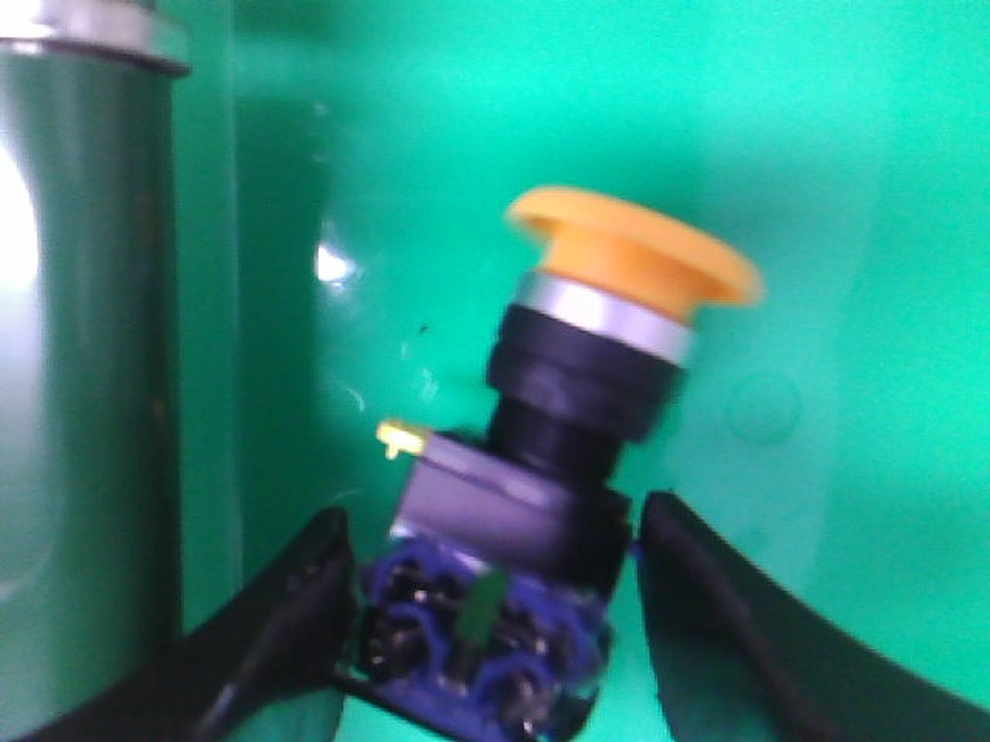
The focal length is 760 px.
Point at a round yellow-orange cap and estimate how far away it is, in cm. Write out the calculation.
Location: (613, 246)
Endpoints: (619, 296), (651, 210)
Size in the image = √((651 - 619)² + (296 - 210)²) = 92 px
Actual size ≈ 1.2 cm
Depth = focal length × actual size / size in the image = 760 × 1.2 / 92 = 9.9 cm
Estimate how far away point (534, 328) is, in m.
0.106
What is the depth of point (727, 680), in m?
0.081
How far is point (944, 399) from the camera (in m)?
0.159
